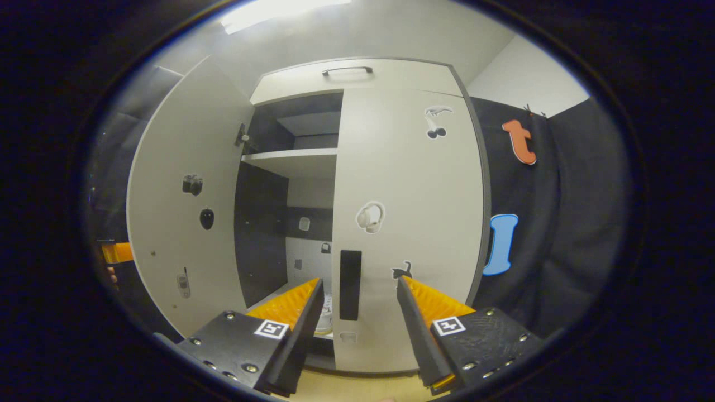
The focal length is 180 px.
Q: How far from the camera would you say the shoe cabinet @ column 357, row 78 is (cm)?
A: 30.6 cm
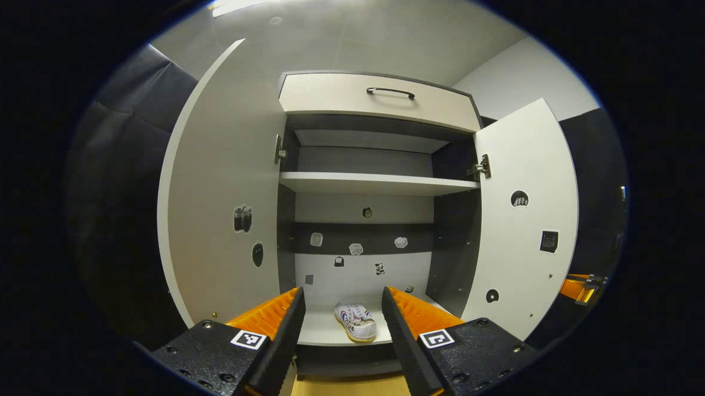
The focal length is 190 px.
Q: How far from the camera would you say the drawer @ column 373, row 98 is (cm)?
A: 43.3 cm
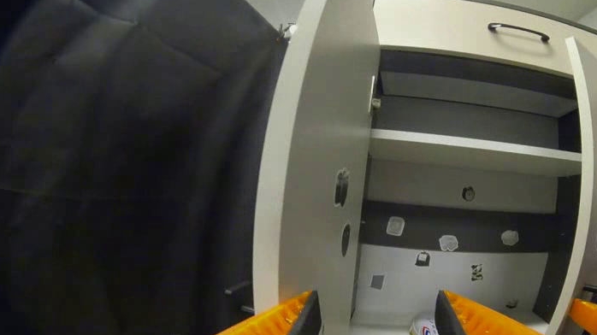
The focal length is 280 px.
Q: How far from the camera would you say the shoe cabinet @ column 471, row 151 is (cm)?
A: 36.3 cm
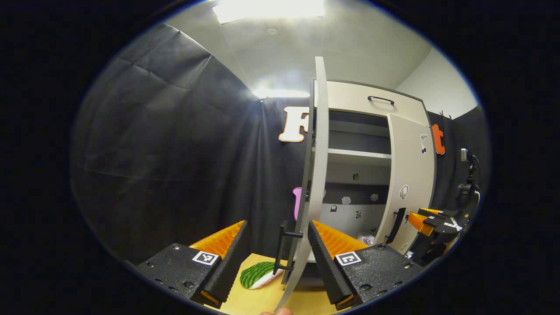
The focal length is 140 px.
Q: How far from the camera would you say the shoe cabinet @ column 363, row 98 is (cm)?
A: 39.1 cm
